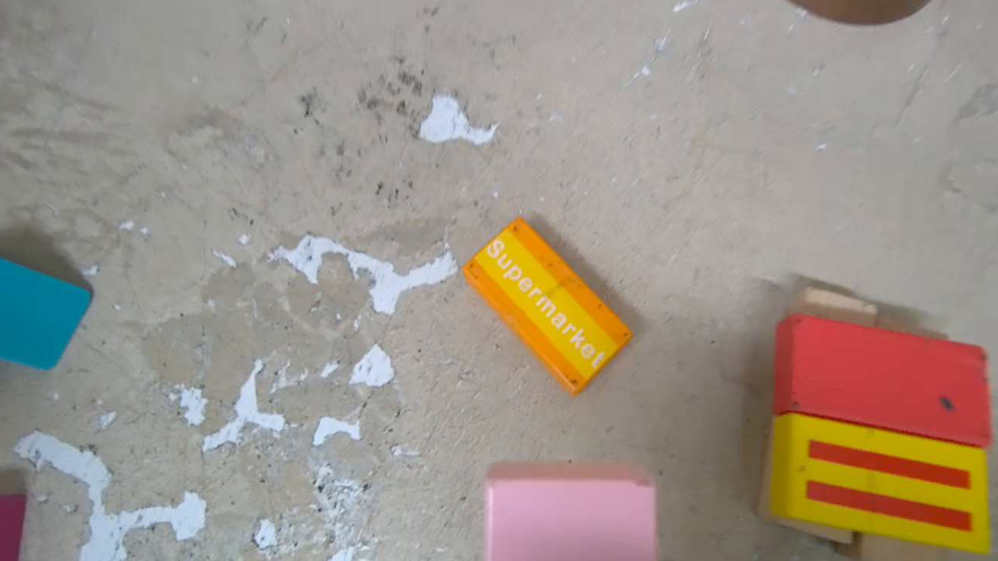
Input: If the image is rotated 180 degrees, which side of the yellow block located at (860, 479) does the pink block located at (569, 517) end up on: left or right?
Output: right
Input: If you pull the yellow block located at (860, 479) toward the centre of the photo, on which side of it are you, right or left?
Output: left
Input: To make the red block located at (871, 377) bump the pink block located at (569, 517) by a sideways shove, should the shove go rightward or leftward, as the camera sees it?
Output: leftward
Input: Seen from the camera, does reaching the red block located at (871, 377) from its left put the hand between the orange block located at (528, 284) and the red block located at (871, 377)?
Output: yes
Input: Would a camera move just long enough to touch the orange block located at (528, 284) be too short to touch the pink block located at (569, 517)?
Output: no
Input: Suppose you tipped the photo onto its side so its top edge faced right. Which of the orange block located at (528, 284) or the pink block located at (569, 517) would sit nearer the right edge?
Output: the orange block
